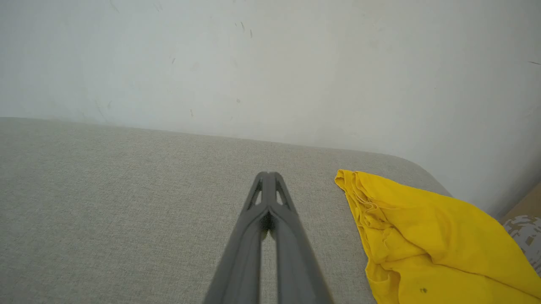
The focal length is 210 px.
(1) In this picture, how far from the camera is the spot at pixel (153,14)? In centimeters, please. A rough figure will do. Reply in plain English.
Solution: From where the picture was taken, the spot at pixel (153,14) is about 43 cm away.
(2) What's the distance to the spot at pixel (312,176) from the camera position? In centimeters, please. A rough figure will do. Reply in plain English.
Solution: The range from the camera to the spot at pixel (312,176) is 34 cm.
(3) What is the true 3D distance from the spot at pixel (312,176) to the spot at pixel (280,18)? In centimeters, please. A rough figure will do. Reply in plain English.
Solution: As the crow flies, the spot at pixel (312,176) to the spot at pixel (280,18) is 33 cm.
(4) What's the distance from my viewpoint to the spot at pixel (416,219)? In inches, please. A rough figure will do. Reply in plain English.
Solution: The camera is separated from the spot at pixel (416,219) by 9 in.
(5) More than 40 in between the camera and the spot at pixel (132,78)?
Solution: no
